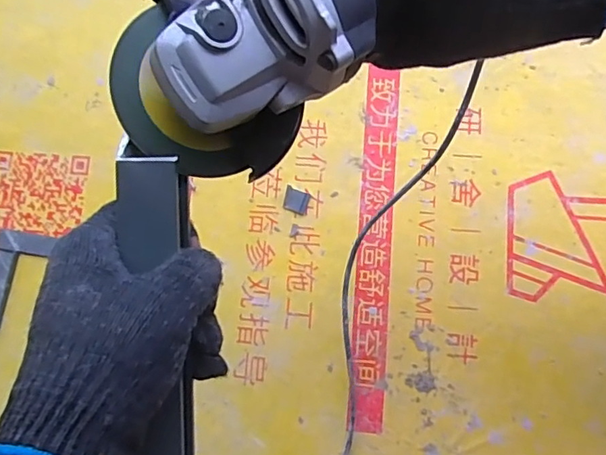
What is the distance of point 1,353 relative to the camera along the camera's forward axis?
0.696 metres

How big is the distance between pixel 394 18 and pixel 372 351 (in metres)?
0.492

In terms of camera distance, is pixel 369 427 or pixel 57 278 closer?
pixel 57 278

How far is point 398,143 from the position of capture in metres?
0.706

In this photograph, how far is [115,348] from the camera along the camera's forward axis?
0.223m

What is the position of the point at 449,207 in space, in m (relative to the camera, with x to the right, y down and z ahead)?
(0.192, -0.027, 0.684)

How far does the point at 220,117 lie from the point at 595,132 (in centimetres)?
61.6

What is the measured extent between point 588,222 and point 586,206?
0.069ft

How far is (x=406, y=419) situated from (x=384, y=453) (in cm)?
4.8

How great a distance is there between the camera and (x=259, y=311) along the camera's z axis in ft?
2.249

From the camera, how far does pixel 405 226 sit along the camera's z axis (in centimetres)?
69.0

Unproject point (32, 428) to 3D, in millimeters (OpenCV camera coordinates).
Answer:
(-106, 79, 212)

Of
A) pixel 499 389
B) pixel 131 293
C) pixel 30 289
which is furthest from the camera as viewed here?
pixel 30 289

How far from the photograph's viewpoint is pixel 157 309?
0.743 ft

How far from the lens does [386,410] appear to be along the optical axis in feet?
2.148

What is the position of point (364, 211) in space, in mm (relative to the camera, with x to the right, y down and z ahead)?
(81, -21, 694)

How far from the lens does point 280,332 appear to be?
0.681 meters

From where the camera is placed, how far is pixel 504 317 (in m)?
0.659

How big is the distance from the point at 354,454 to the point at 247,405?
145mm

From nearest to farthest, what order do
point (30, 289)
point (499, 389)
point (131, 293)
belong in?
point (131, 293) < point (499, 389) < point (30, 289)

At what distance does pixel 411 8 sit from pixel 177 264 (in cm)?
16.1

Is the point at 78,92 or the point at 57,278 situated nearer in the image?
the point at 57,278
